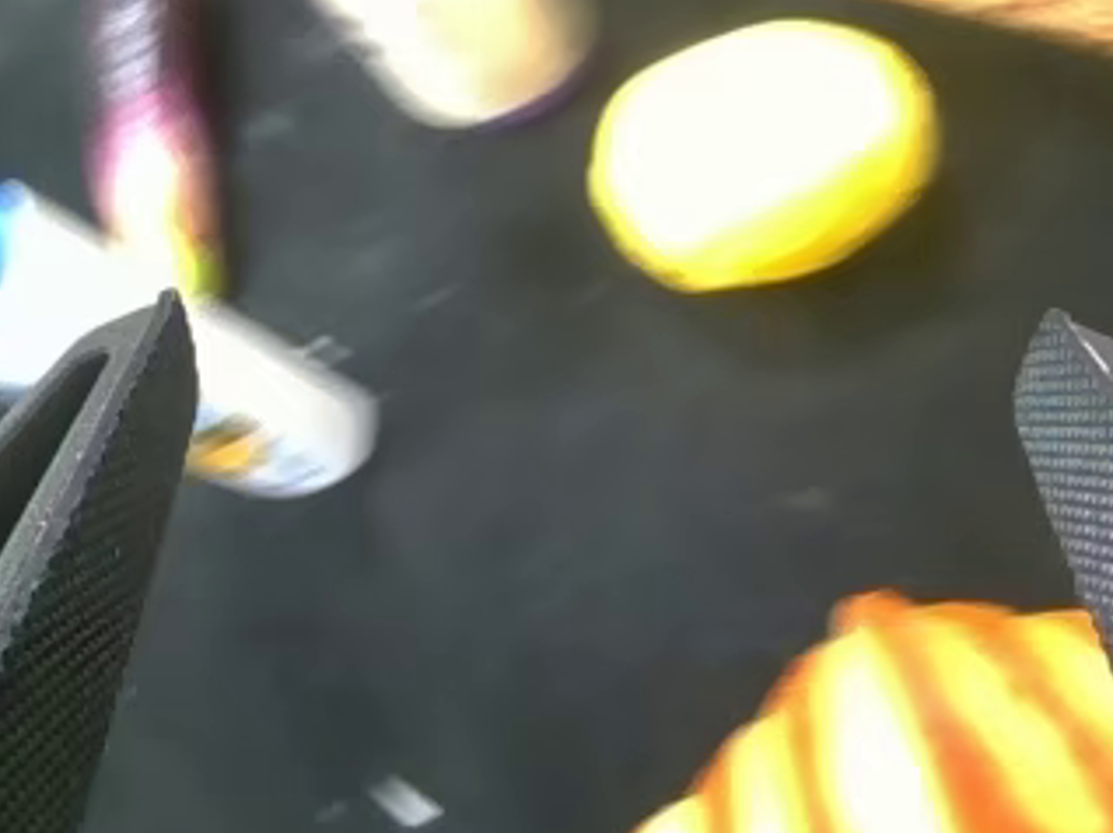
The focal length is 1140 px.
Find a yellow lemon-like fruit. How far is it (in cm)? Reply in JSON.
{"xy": [764, 145], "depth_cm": 27.5}
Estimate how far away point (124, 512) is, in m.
0.103
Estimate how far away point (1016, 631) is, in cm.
24.0
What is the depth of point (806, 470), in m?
0.298
